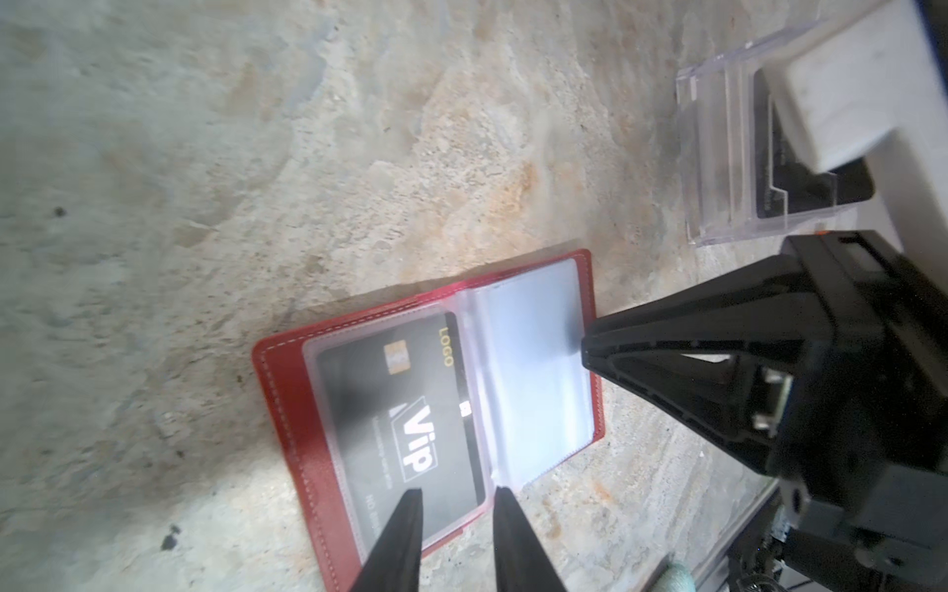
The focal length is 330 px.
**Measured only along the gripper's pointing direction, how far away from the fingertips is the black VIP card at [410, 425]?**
Approx. 1.6 inches.

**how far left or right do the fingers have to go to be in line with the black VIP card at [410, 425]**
I'd say 0.7 inches left.

